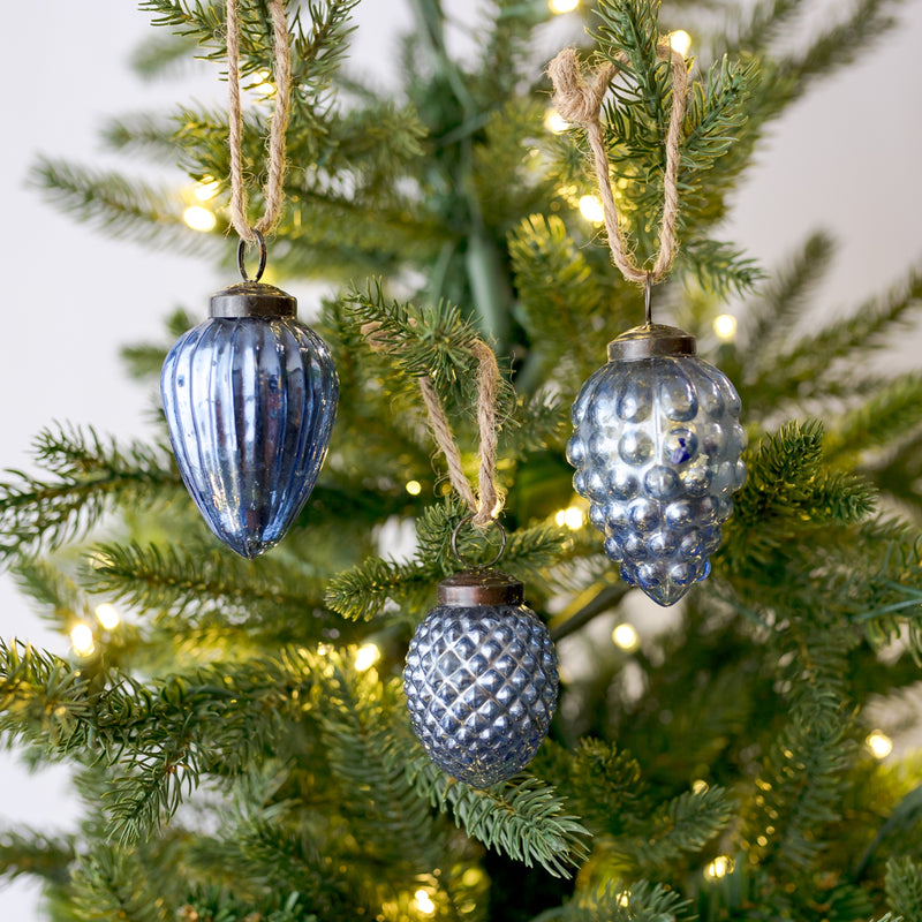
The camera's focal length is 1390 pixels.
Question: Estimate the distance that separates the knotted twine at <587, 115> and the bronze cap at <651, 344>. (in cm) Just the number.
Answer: 6

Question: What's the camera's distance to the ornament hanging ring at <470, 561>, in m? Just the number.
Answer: 0.41

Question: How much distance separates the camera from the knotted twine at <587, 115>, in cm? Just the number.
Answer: 36

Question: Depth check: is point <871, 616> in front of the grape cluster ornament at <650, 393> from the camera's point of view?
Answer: No.

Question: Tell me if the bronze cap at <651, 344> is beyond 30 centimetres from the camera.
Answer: Yes.

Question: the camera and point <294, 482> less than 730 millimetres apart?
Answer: Yes.

